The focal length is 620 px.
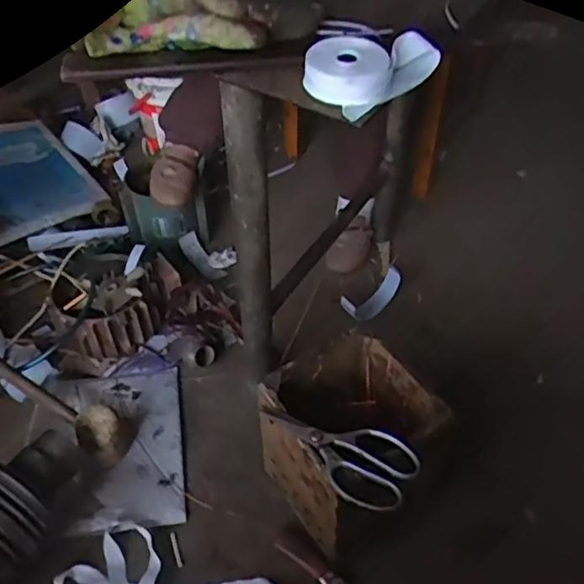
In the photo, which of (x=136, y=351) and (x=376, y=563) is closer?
(x=376, y=563)

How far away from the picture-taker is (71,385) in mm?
1086

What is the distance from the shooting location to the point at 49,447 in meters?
0.851

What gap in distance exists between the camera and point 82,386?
1101 mm

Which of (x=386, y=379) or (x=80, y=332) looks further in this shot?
(x=80, y=332)

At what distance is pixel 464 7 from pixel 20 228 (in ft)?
3.228

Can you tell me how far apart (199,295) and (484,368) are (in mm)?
559

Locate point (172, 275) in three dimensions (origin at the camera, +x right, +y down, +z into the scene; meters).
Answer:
(-0.235, -0.032, 1.220)

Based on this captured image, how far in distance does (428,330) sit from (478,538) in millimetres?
381

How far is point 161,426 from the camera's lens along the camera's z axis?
1.048m

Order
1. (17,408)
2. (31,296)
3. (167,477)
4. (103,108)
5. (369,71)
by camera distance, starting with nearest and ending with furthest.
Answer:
(369,71)
(167,477)
(17,408)
(31,296)
(103,108)

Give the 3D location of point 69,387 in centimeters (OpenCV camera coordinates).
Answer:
(-38.7, 16.6, 108.3)

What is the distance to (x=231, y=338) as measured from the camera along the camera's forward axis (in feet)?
3.941

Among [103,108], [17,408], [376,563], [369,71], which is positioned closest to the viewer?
[369,71]

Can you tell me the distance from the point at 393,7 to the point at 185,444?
726mm

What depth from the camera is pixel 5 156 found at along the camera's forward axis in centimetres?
143.9

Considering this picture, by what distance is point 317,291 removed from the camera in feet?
4.185

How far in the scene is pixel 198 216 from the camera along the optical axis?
132.4cm

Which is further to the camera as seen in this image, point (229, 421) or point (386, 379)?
point (229, 421)

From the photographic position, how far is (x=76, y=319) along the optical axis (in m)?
1.095

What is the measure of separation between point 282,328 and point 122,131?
75.3 cm

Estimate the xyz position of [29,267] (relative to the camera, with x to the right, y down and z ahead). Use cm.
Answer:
(-51.4, -4.8, 121.7)

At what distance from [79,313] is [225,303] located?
11.39 inches
